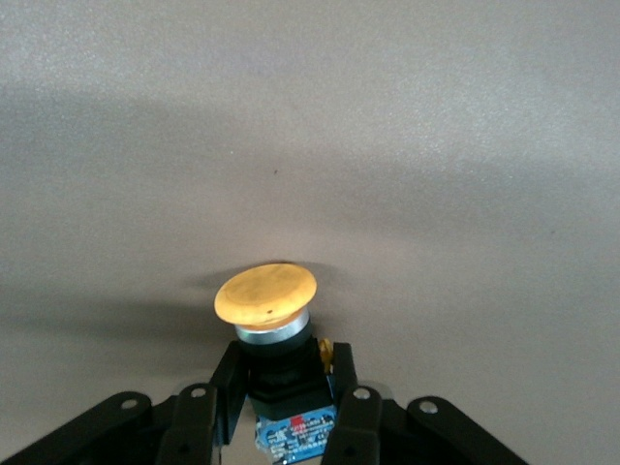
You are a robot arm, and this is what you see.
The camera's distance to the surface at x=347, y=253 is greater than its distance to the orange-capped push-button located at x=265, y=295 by 25 mm.
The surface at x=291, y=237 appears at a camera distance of 157 mm.
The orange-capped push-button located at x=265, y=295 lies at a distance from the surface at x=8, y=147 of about 109 mm.
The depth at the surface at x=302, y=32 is 136 mm.
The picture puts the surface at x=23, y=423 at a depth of 168 mm.
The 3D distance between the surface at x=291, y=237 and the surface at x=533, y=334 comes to 129 mm.
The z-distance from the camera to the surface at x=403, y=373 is 181 mm.
